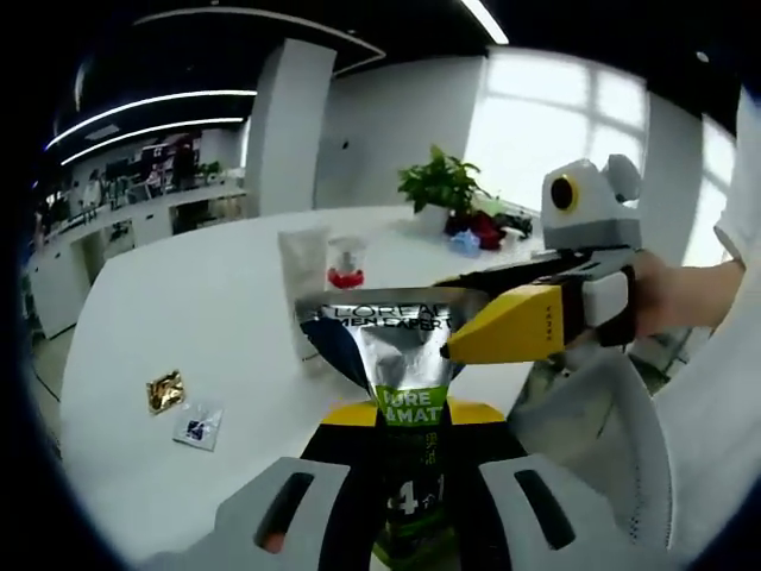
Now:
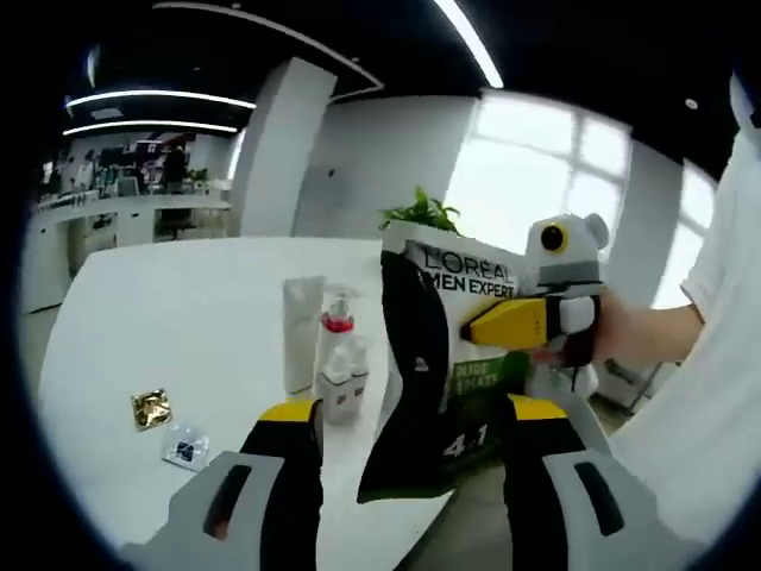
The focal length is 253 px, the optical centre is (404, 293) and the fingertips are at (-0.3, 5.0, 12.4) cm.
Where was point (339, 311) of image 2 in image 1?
[344, 264]
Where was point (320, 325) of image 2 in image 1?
[326, 281]
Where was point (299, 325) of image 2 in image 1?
[302, 282]
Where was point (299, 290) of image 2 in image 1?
[298, 244]
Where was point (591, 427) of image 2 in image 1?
[634, 387]
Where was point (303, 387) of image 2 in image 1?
[316, 350]
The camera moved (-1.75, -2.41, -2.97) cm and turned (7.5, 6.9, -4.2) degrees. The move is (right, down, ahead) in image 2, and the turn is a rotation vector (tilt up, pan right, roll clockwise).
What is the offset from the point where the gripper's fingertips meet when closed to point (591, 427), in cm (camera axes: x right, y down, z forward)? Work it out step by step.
In image 1: (634, 387)
Lens distortion: too large to triangulate
Estimated depth: about 18.6 cm
Right of the camera: about 20.1 cm
Down from the camera: about 14.4 cm
Offset = (right, down, depth) - fingertips = (20.1, 14.4, 18.6) - (-0.3, 5.0, 12.4) = (20.4, 9.4, 6.2) cm
Between the fingers? no
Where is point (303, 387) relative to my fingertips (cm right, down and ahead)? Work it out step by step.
In image 1: (316, 350)
Lens distortion: too large to triangulate
Estimated depth: about 29.4 cm
Right of the camera: about -13.1 cm
Down from the camera: about 12.2 cm
Offset = (right, down, depth) - fingertips = (-13.1, 12.2, 29.4) - (-0.3, 5.0, 12.4) = (-12.8, 7.2, 17.0) cm
Between the fingers? no
